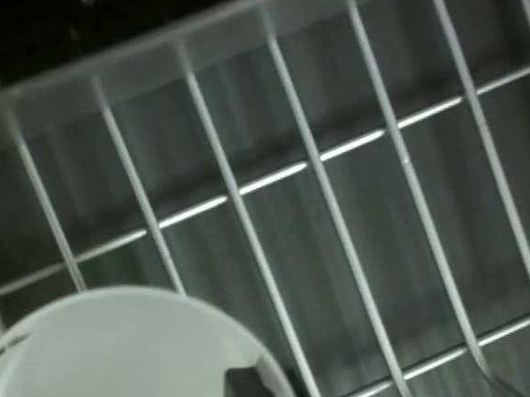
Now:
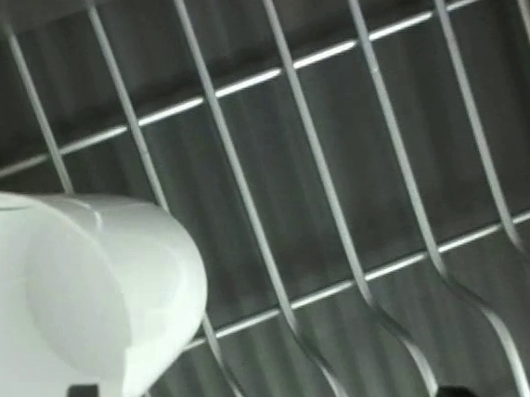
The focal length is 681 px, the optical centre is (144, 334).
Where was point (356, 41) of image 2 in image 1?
[384, 129]
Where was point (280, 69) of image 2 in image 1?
[306, 160]
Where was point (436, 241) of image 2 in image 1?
[475, 334]
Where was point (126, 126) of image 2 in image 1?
[146, 229]
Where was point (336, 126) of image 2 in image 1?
[366, 218]
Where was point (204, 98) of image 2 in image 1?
[228, 196]
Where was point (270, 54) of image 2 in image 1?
[294, 144]
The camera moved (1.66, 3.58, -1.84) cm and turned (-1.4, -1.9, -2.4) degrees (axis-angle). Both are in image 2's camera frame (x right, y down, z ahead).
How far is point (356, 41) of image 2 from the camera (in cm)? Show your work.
Match in image 1: (384, 129)
Lens distortion: small
With the camera's turn undone = (384, 129) rotated by (1.4, 1.9, 2.4) degrees = (421, 119)
Shift in y = 119 - 41 = 78 px
Pixels from centre = 119 - 334 = -215 px
Depth = (focal length · move down - pixels from centre · move ahead) / shift = (681 · 3.58 - (-215) · (-1.84)) / 78 = (2437.98 - 395.6) / 78 = 2042.38 / 78 = 26.2 cm
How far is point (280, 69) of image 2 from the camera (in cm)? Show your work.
Match in image 1: (306, 160)
Lens distortion: small
With the camera's turn undone = (306, 160) rotated by (1.4, 1.9, 2.4) degrees = (339, 148)
Shift in y = 148 - 69 = 79 px
Pixels from centre = 148 - 334 = -186 px
Depth = (focal length · move down - pixels from centre · move ahead) / shift = (681 · 3.58 - (-186) · (-1.84)) / 79 = (2437.98 - 342.24) / 79 = 2095.74 / 79 = 26.5 cm
